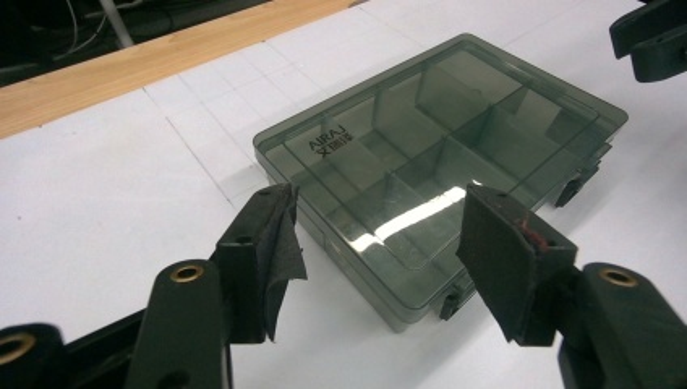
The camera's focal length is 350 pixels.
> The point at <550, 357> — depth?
~0.180 m
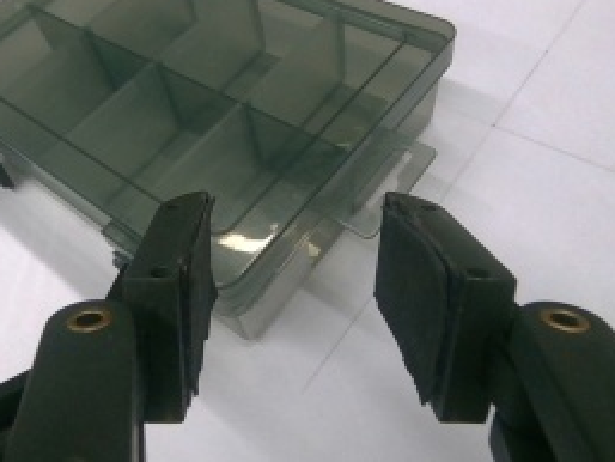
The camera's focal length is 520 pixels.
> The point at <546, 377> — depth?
~0.059 m
